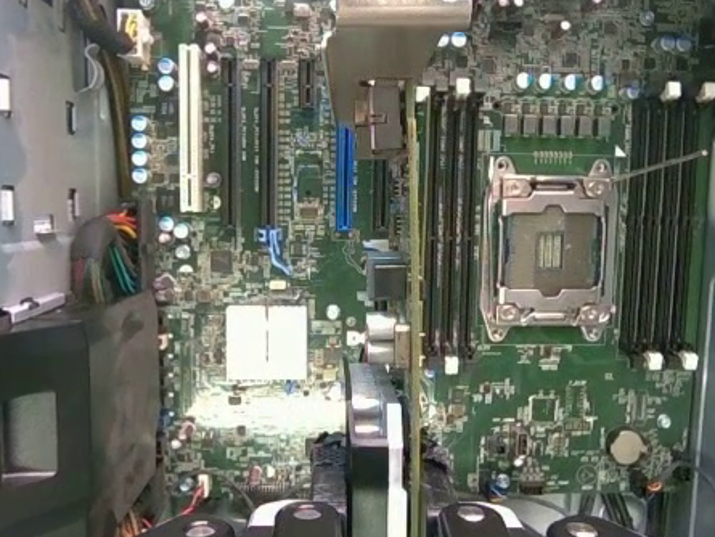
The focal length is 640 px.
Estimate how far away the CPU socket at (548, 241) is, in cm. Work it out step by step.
True span ≈ 8.3 cm
Opposite edges: (546, 325), (551, 176)
Apparent span = √((551 - 546)² + (325 - 176)²) = 149 px
Distance = focal length · true span / apparent span = 640 · 8.3 / 149 = 35.7 cm
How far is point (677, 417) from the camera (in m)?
0.370
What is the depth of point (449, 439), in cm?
36.5
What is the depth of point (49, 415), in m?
0.223
